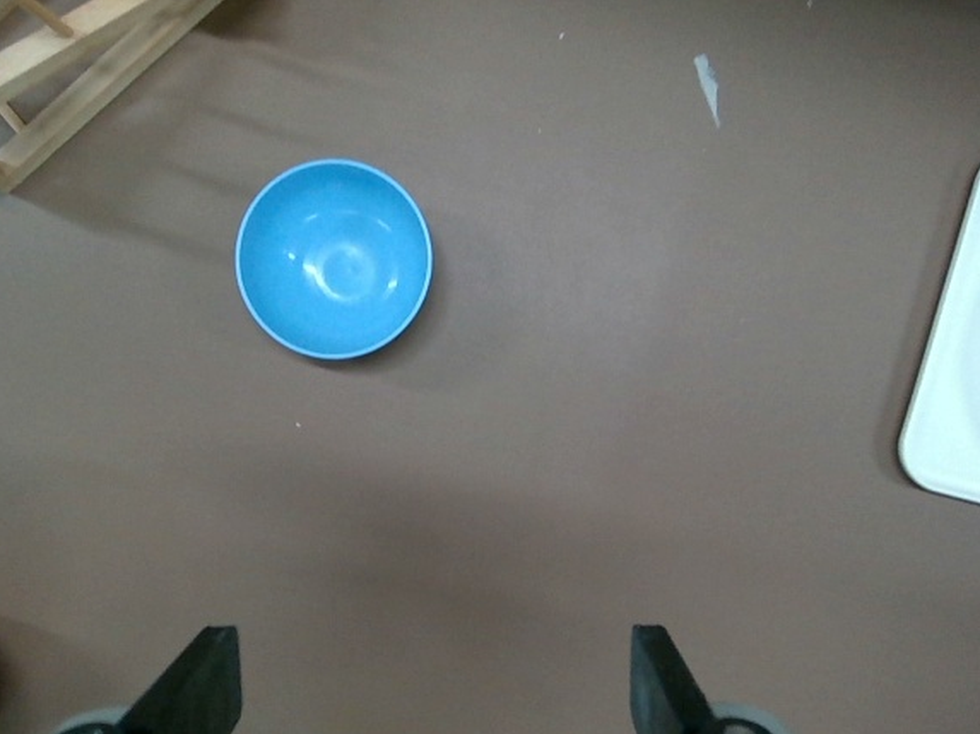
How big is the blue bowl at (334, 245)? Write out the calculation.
True size ≈ 13.5 cm
Opposite edges: (334, 159), (334, 358)
Size in the image = 358 − 159 = 199 px
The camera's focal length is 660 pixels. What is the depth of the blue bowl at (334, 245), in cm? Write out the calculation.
Depth = focal length × true size ÷ size in the image = 660 × 13.5 ÷ 199 = 44.8 cm
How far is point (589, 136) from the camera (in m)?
0.492
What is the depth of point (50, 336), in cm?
50.8
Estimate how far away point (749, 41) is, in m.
0.487
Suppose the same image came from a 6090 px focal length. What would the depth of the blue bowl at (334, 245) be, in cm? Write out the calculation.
Depth = focal length × true size ÷ size in the image = 6090 × 13.5 ÷ 199 = 413.1 cm
